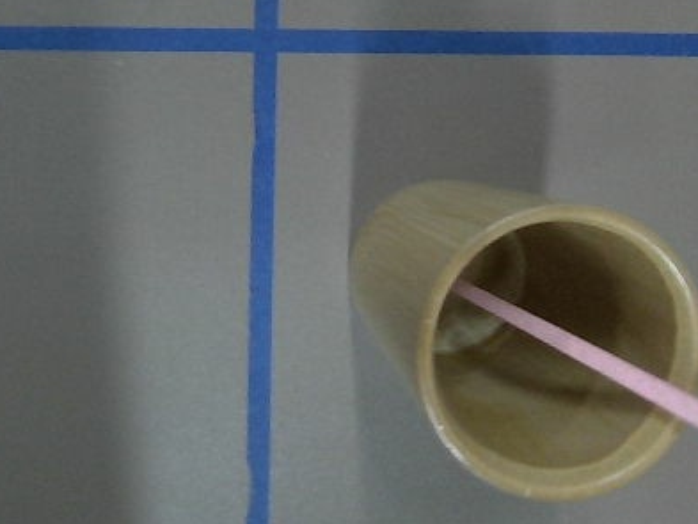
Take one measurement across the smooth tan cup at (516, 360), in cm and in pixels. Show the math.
Actual size ~ 7.9 cm
Edge pixels: (492, 484), (549, 200)
Size in pixels = sqrt((549 - 492)**2 + (484 - 200)**2) = 290 px
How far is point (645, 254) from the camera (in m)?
0.227
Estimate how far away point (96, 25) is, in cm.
34.1
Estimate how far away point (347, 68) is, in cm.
34.6
